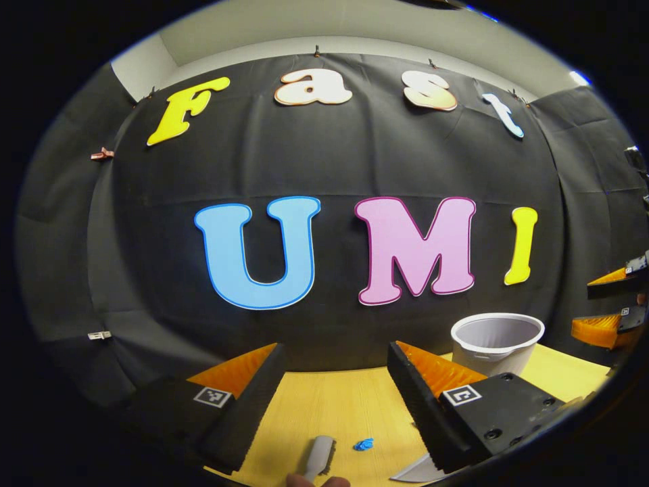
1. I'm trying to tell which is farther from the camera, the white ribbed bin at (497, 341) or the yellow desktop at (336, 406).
the yellow desktop
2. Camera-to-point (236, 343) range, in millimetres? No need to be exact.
roughly 540 millimetres
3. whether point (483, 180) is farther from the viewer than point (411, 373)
yes
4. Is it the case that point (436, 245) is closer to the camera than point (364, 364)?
yes
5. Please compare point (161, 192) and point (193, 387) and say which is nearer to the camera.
point (193, 387)
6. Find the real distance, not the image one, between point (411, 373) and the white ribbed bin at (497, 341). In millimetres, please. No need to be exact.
roughly 532 millimetres
